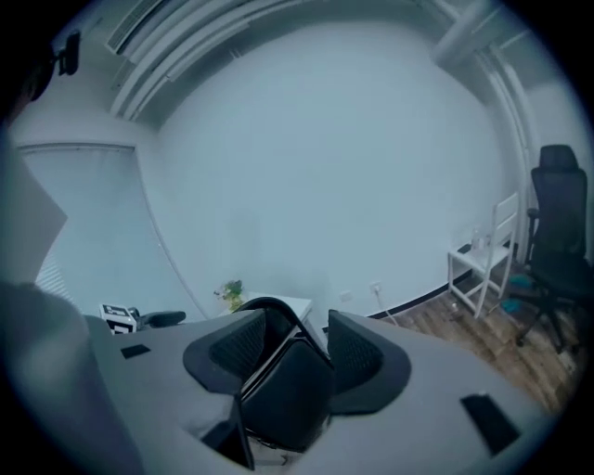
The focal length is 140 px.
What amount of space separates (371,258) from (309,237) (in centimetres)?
48.7

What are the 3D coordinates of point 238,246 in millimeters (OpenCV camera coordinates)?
(-483, 41, 1093)

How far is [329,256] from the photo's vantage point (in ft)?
3.292

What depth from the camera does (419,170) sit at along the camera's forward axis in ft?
2.360

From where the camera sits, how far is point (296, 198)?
918 millimetres

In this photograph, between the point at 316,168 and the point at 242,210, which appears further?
the point at 242,210

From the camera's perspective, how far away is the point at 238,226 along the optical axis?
3.425 ft

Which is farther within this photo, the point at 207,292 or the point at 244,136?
the point at 207,292

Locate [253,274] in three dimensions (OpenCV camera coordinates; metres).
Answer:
(-0.377, 0.281, 1.149)

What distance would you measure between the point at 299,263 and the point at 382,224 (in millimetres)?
670

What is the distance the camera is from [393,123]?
25.92 inches

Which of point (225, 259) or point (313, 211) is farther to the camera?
point (225, 259)

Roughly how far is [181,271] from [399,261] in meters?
1.787

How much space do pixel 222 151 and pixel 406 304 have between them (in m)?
1.997

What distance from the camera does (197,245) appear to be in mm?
1011

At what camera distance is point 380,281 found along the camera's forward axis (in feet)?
3.267

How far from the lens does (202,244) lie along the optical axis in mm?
1097
